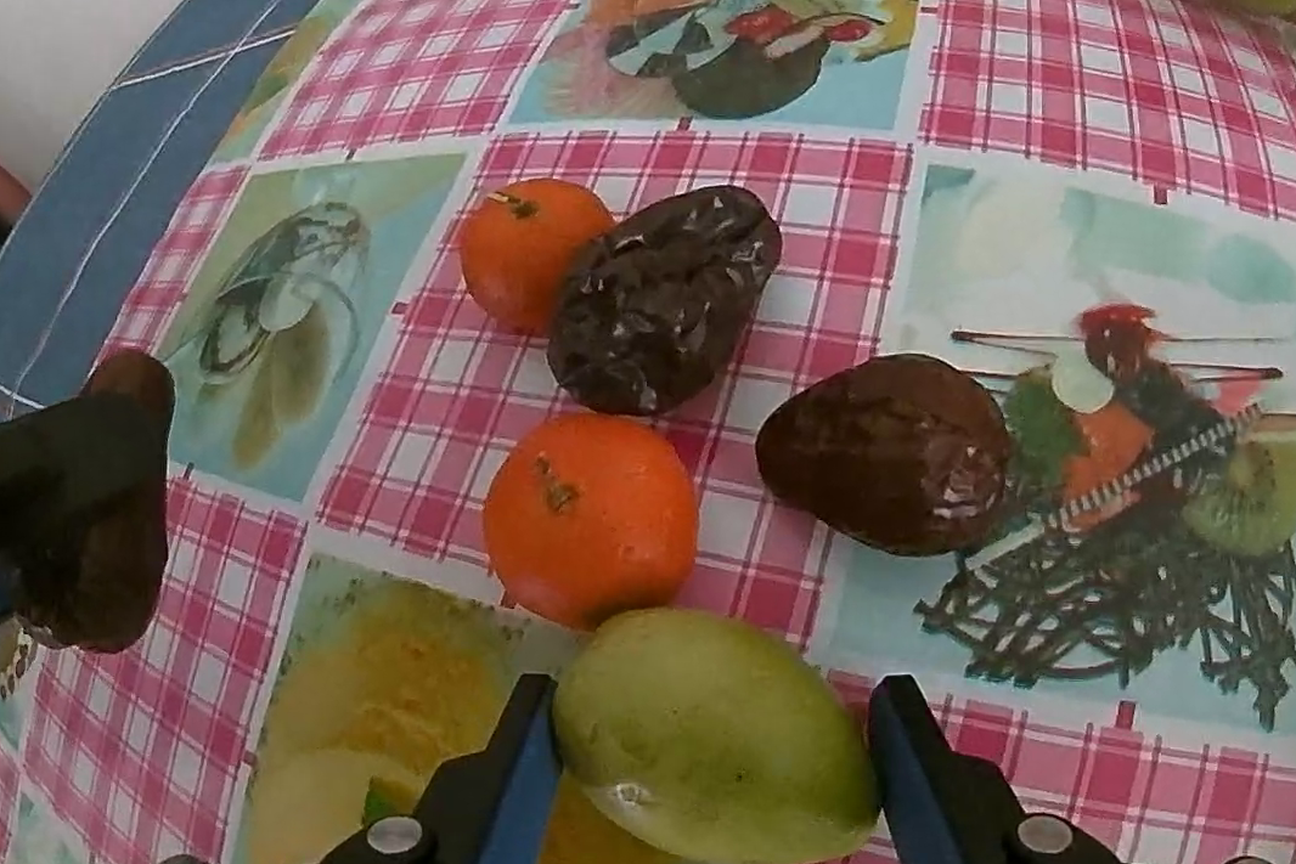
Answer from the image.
Q1. Is the green mango narrow enough to fit between gripper fingers that open to 7 cm?
(A) No
(B) Yes
A1. (B)

Q2. To get to the green mango, what vertical direction in the photo does the orange at (590, 515) need to move in?
(A) up
(B) down
A2. (B)

